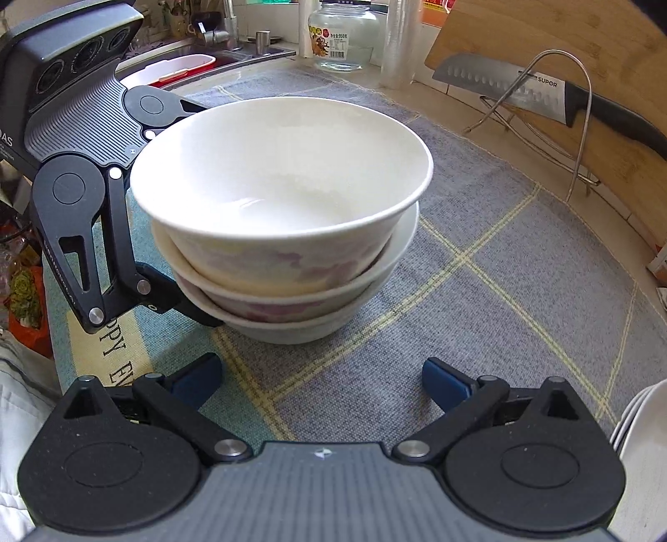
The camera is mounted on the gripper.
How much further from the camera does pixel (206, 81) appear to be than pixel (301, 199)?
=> 25.2 centimeters
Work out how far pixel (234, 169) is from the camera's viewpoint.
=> 14.1 centimeters
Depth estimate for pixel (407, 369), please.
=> 15.1 centimeters
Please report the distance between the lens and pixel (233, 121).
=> 13.3 centimeters
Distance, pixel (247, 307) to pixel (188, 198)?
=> 6.1 centimeters
